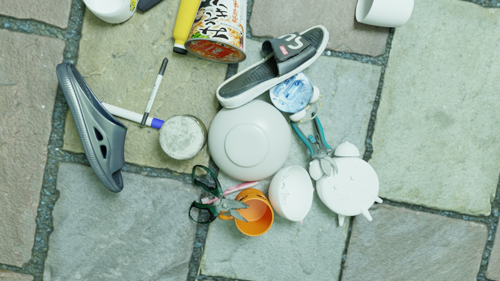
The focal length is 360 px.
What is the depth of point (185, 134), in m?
0.700
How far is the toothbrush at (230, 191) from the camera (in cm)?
77.8
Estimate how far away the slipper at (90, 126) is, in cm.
70.8
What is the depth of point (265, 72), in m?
0.685
